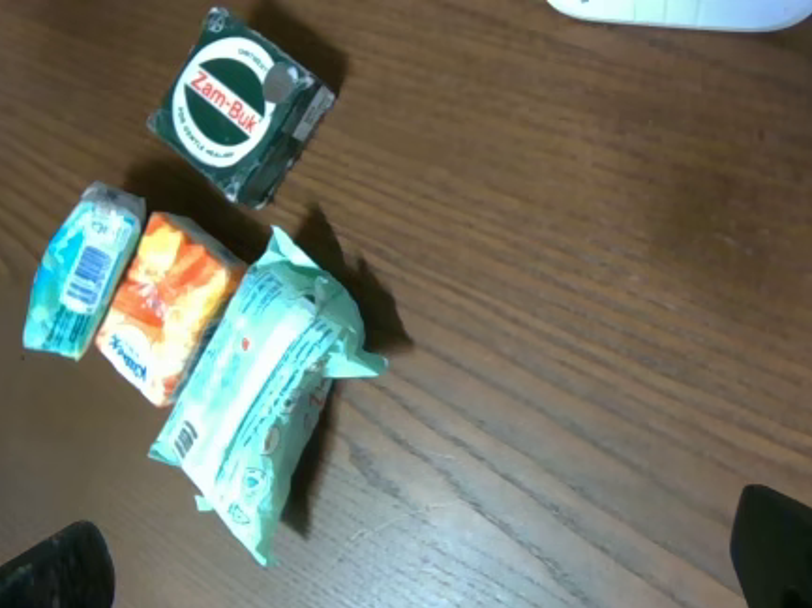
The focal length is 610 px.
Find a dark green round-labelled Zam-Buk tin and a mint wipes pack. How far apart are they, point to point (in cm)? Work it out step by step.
Dark green round-labelled Zam-Buk tin: at (235, 119), depth ≈ 26.1 cm
Mint wipes pack: at (285, 344), depth ≈ 23.7 cm
Offset across the image ≈ 10.0 cm
Depth offset = 26.1 - 23.7 = 2.4 cm
Straight-line distance = √(offset across the image² + depth offset²) = √(10.0² + 2.4²) = 10.3 cm
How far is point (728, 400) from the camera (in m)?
0.206
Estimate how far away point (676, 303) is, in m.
0.213
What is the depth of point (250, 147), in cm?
25.6
